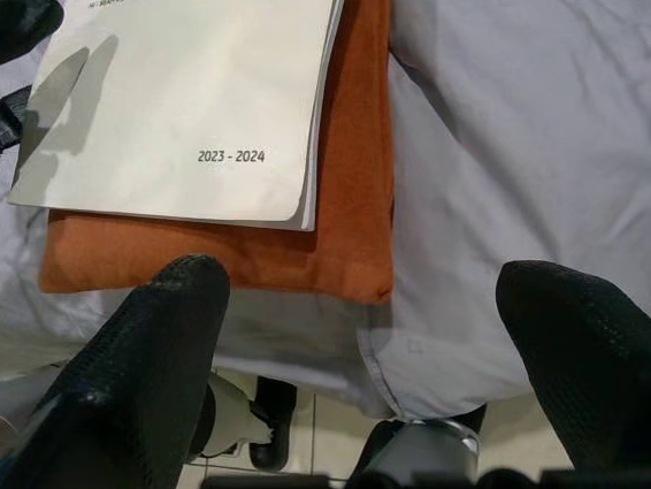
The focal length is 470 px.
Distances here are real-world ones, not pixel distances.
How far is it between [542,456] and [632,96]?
58.0 centimetres

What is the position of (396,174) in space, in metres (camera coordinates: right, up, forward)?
(0.042, 0.041, 0.272)

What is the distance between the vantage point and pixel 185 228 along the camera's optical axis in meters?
0.251

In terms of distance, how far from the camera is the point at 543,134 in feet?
0.769

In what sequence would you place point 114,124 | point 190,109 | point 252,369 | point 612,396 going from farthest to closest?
point 252,369
point 114,124
point 190,109
point 612,396

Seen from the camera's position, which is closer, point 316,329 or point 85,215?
point 85,215

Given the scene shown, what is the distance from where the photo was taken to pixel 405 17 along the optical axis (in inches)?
10.49

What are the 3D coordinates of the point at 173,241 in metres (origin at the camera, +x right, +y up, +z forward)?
(-0.082, 0.002, 0.255)

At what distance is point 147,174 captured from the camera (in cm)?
24.0

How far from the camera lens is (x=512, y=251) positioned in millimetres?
252

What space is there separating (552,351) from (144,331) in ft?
0.224

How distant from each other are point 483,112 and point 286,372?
0.298 meters

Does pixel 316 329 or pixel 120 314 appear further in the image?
pixel 316 329

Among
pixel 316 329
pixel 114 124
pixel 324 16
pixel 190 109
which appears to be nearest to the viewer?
pixel 324 16

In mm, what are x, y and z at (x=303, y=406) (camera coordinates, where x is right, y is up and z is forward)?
(-38, -281, 807)

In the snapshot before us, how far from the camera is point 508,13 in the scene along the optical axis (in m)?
0.253

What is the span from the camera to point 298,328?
37.8 centimetres

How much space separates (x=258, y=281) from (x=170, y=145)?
82mm

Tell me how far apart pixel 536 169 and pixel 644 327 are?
0.187 meters

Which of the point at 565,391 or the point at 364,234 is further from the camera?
the point at 364,234

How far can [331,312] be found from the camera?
0.351m

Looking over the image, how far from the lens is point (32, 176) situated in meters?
0.287

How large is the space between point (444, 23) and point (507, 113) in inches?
2.55
